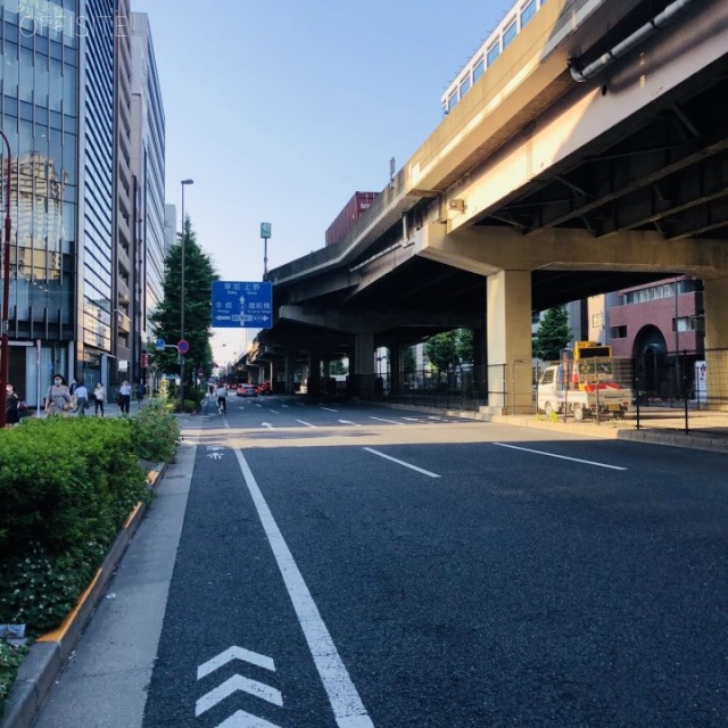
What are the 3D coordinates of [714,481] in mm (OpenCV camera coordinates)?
(5096, 1710, 9406)

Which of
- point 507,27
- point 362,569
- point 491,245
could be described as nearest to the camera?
point 362,569

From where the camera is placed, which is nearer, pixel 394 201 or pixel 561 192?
pixel 561 192

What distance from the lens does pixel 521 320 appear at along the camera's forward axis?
25.5 m

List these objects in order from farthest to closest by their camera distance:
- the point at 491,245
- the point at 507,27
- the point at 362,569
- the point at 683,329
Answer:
the point at 683,329, the point at 491,245, the point at 507,27, the point at 362,569

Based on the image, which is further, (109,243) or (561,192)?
(109,243)

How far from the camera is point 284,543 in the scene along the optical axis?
247 inches

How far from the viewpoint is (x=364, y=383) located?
4950 cm

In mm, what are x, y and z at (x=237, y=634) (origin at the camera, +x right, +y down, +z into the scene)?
(-789, 1681, 4031)

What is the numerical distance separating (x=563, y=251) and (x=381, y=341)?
172 ft

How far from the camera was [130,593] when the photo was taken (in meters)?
4.92

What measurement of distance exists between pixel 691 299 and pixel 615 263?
2799 cm

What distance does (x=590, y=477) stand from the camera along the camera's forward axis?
9.90 m

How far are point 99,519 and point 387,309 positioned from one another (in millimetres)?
42629

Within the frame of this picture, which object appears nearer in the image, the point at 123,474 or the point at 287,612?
the point at 287,612

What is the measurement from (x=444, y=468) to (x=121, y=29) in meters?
58.4

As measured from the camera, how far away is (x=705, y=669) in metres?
3.40

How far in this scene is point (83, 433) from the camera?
6.66 metres

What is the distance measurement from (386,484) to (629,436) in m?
9.21

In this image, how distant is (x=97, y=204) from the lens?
145 ft

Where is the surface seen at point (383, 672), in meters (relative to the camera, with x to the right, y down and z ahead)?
(0.11, 1.65, 3.46)

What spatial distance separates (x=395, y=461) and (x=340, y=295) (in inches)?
1241

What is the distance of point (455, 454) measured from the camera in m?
13.0
